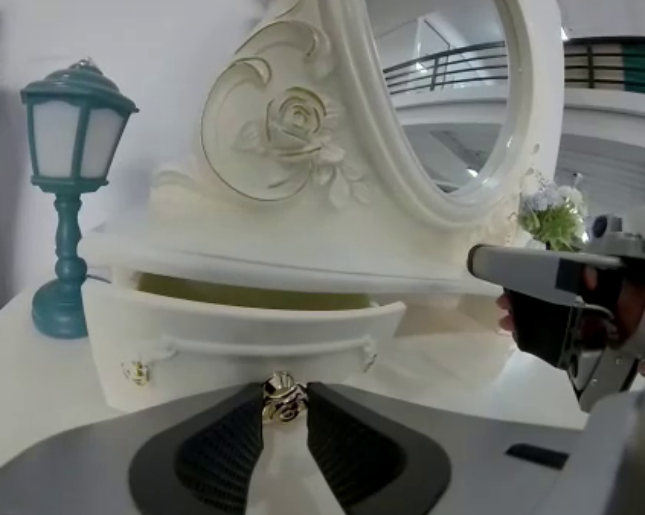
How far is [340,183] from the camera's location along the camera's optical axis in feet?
0.827

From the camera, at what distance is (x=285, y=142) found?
0.633 feet

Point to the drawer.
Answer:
(220, 342)

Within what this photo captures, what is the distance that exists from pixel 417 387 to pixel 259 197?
23.3cm

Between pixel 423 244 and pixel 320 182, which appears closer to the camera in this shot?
pixel 320 182

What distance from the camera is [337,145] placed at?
0.769 feet

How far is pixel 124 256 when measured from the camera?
7.4 centimetres

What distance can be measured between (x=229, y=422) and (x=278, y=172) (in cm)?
20.3

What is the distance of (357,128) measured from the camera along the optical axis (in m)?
0.234

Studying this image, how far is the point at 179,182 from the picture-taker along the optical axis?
0.173 m

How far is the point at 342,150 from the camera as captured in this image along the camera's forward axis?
239 millimetres

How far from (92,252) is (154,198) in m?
0.127

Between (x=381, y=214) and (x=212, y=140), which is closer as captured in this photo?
(x=212, y=140)

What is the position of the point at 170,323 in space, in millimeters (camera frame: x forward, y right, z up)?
(78, -61, -27)

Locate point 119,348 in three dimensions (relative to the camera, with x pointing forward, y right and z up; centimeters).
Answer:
(7.5, -9.1, -4.2)

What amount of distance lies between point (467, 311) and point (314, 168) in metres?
0.403

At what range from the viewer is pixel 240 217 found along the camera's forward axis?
211 millimetres
